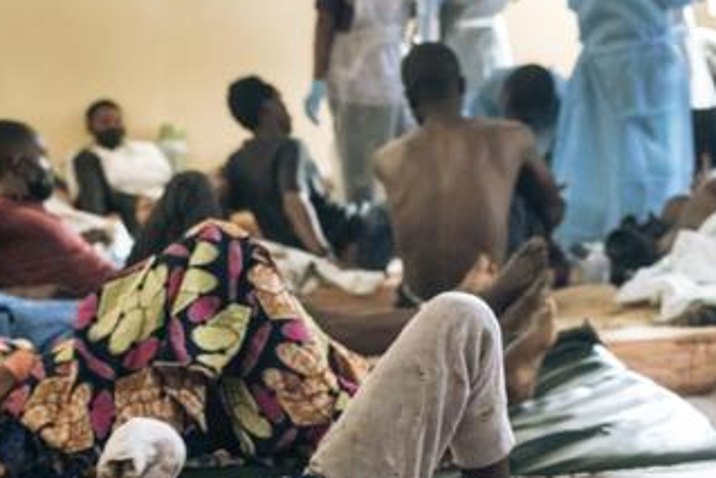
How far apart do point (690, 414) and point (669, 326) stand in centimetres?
132

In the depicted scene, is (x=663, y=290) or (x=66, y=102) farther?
(x=66, y=102)

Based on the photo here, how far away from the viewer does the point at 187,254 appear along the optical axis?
113 inches

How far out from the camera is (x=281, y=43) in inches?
343

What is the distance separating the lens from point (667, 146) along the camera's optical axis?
6106 mm

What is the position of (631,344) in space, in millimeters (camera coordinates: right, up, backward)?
(835, -322, -4349)

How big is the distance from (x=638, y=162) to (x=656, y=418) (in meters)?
2.88

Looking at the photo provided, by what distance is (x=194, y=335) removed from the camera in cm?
281

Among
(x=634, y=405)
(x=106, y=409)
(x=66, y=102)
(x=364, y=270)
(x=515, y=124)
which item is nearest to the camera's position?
(x=106, y=409)

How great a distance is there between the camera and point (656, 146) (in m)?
6.09

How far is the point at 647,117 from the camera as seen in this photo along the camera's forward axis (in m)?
6.03

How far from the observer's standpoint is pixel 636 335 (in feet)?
14.5

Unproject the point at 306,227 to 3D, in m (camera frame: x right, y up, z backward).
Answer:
(-0.20, 0.04, -5.59)

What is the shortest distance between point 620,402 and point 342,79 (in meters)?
3.21

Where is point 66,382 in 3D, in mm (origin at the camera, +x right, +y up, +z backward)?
(-596, -294, -2931)

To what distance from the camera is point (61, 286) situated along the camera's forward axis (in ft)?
13.8

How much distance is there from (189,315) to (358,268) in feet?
10.3

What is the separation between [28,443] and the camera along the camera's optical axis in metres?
2.95

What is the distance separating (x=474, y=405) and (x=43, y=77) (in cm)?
676

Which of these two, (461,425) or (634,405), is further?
(634,405)

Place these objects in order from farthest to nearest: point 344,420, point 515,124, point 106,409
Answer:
point 515,124, point 106,409, point 344,420

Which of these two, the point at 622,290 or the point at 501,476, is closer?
the point at 501,476

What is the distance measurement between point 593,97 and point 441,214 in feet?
6.22
